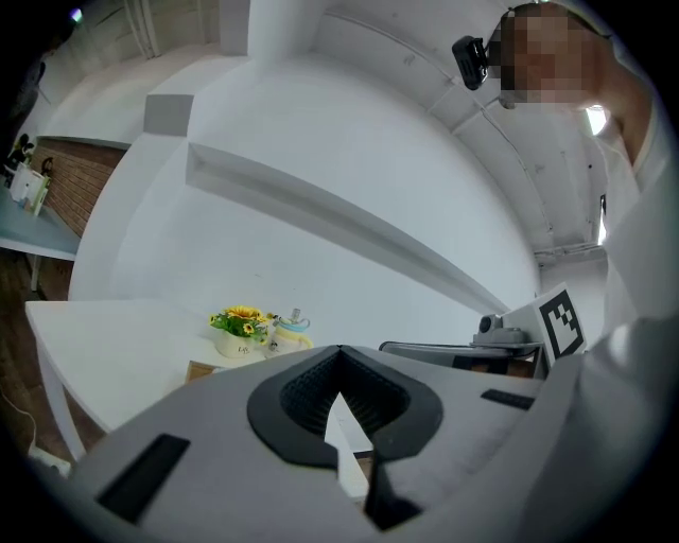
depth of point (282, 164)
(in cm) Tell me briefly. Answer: Looks like 59.3 cm.
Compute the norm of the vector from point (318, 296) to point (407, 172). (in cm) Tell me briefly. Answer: 88.2 cm or so.
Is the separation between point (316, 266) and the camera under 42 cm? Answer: no
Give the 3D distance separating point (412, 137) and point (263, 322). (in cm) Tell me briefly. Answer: 147.6 cm or so.
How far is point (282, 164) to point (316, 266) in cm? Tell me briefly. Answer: They're about 48.5 cm apart.
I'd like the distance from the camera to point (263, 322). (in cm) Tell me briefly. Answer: I'd estimate 52.5 cm.
